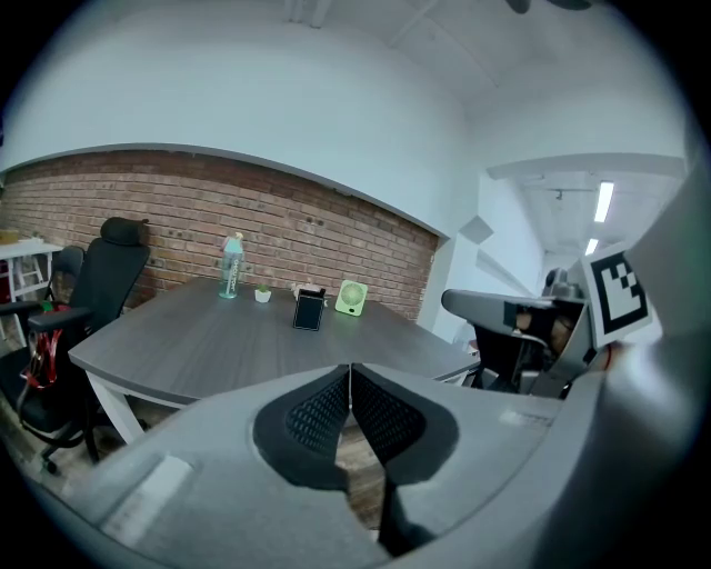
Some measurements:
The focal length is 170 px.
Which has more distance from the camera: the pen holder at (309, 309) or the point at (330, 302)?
the point at (330, 302)
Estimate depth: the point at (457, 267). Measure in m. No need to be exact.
1.36 m
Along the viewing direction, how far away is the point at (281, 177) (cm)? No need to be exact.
85 cm
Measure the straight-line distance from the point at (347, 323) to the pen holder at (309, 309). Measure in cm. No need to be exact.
21 cm
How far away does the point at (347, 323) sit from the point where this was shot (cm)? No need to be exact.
70 cm
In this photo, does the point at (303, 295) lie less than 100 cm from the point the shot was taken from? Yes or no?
yes
